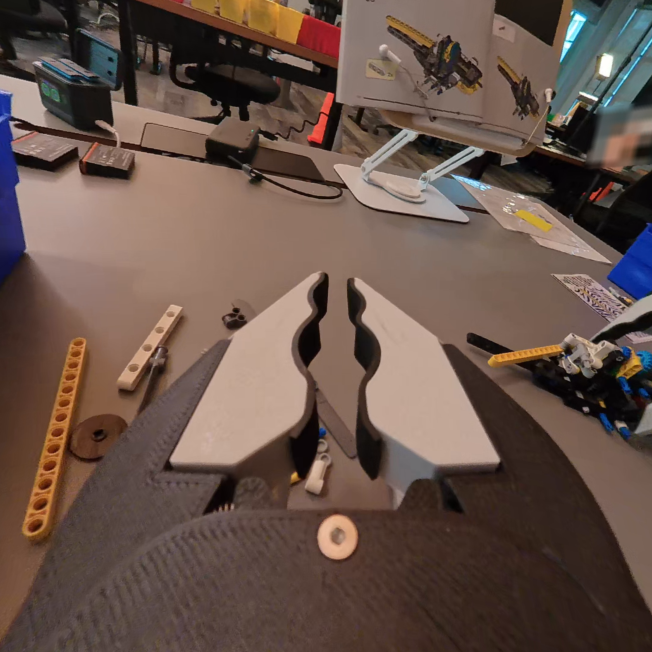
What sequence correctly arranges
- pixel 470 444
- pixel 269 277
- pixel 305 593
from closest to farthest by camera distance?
pixel 305 593 < pixel 470 444 < pixel 269 277

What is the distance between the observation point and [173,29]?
131.8 centimetres

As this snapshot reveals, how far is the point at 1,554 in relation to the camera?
5.51 inches

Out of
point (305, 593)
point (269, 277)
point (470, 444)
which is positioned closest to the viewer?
point (305, 593)

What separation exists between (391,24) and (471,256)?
29.6 cm

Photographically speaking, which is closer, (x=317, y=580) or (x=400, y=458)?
(x=317, y=580)

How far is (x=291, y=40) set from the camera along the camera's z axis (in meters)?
1.367

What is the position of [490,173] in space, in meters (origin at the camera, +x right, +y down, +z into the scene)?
(2.323, -2.133, 4.416)

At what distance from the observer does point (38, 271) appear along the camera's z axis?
0.242 meters

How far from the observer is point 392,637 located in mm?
43

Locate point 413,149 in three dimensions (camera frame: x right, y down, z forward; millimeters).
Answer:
(1152, -2286, 4143)

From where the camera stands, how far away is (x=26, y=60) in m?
2.147

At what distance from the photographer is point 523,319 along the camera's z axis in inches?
14.98

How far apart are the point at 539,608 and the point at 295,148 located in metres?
0.670

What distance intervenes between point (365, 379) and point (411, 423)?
0.023m

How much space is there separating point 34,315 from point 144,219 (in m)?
0.139

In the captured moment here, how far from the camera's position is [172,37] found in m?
1.341

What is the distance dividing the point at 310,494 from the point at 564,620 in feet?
0.509

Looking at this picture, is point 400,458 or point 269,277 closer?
point 400,458

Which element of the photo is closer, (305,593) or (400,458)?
(305,593)

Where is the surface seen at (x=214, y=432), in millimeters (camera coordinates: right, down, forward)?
(-23, 22, 72)

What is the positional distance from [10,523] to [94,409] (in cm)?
5.4

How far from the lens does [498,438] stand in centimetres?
6.8
